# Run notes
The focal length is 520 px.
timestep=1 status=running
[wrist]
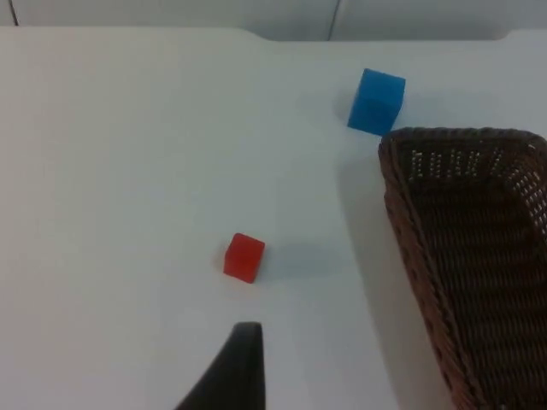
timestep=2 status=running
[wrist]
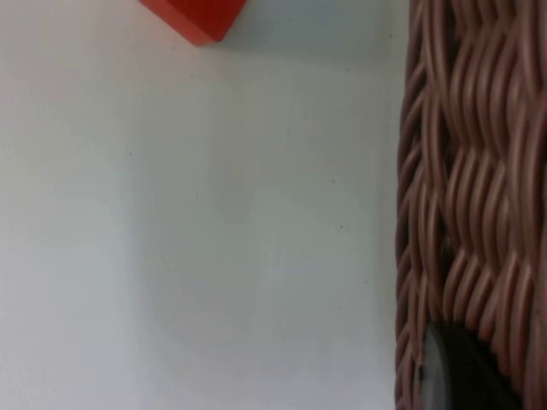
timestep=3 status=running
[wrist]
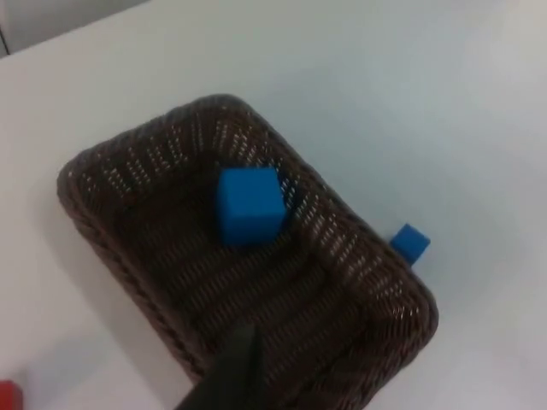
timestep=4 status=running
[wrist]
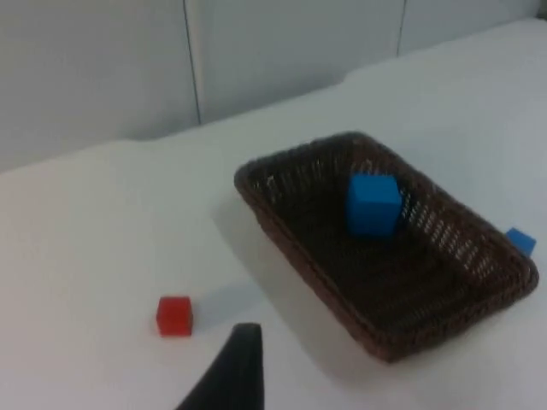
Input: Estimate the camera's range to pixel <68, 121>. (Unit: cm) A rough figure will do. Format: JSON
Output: {"estimate_cm": 71}
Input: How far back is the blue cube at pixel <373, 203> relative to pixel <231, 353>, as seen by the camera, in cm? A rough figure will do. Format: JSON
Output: {"estimate_cm": 43}
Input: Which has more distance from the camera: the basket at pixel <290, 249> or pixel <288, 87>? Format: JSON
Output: {"estimate": "pixel <288, 87>"}
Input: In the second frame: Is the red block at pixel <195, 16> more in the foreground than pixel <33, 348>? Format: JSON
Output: {"estimate": true}
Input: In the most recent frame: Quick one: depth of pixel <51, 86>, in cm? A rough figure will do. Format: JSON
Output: {"estimate_cm": 66}
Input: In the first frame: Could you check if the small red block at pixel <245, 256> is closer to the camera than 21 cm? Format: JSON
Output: {"estimate": false}
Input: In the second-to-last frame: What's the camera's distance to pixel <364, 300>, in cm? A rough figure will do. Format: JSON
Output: {"estimate_cm": 47}
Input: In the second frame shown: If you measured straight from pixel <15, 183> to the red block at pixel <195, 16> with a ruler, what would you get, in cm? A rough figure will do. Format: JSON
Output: {"estimate_cm": 9}
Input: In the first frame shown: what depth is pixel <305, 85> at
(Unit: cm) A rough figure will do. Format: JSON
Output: {"estimate_cm": 64}
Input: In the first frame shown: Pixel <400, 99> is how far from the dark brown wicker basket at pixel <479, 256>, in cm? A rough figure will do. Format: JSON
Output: {"estimate_cm": 19}
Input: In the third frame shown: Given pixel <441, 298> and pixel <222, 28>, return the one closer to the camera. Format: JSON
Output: {"estimate": "pixel <441, 298>"}
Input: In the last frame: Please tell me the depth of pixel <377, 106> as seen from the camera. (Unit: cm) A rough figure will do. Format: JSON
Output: {"estimate_cm": 83}
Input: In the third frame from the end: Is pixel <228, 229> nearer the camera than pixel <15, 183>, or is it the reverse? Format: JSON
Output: {"estimate": "pixel <15, 183>"}
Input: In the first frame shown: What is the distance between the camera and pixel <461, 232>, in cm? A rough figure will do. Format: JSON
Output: {"estimate_cm": 52}
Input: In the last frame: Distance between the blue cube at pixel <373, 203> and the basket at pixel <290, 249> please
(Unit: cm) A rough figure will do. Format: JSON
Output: {"estimate_cm": 11}
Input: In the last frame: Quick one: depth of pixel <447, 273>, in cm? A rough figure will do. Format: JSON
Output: {"estimate_cm": 55}
